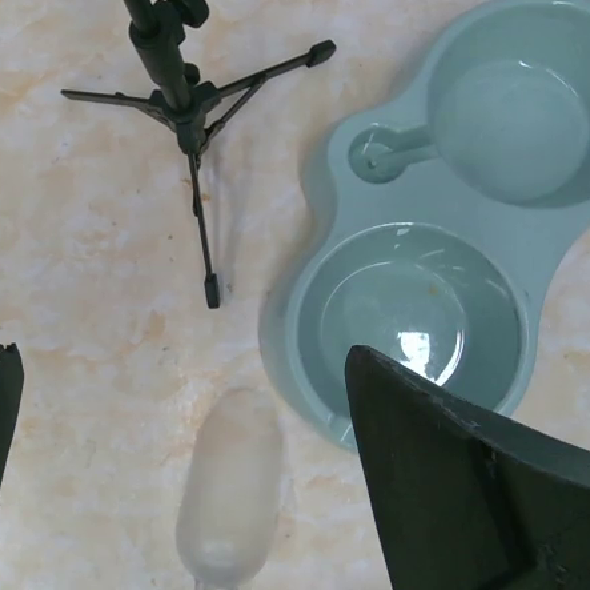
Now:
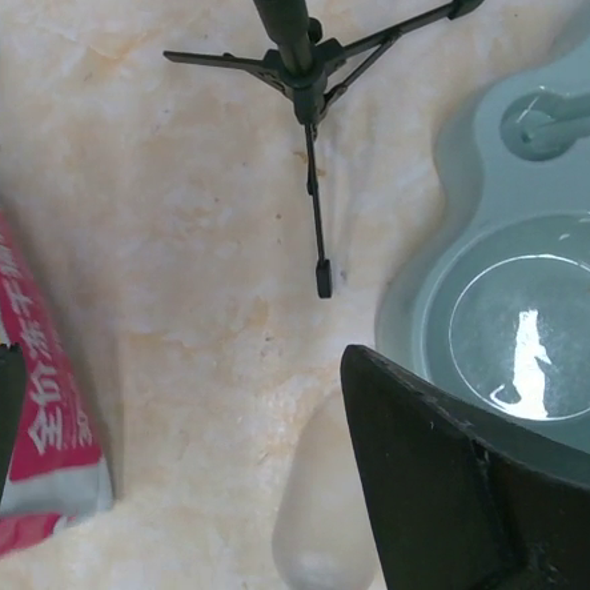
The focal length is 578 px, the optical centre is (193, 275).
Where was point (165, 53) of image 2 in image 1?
[63, 92]
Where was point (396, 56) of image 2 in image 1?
[266, 97]
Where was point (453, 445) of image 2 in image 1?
on the gripper
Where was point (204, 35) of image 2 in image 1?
[98, 75]
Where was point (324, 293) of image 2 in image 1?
[213, 304]
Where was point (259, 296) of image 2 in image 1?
[155, 310]
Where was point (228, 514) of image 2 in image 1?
[135, 515]
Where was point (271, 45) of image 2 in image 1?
[154, 86]
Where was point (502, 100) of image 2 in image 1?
[349, 134]
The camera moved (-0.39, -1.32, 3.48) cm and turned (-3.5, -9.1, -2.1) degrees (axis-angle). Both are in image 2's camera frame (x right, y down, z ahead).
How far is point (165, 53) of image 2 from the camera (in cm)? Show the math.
Match in image 1: (63, 92)
Lens distortion: small
With the camera's turn undone = (63, 92) rotated by (3.5, 9.1, 2.1) degrees = (163, 54)
Shift in x = 163 - 165 = -2 px, too small to triangulate
Depth by eye: about 38.2 cm
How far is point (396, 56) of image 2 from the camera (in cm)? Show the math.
Match in image 1: (266, 97)
Lens distortion: small
With the camera's turn undone = (266, 97) rotated by (3.5, 9.1, 2.1) degrees = (372, 55)
Shift in x = 372 - 396 = -24 px
Pixels from centre = 372 - 193 = 179 px
Depth = (focal length * move right - pixels from centre * move ahead) / shift = (578 * (-0.39) - 179 * 3.48) / (-24) = (-225.42 - 622.92) / (-24) = -848.34 / (-24) = 35.3 cm
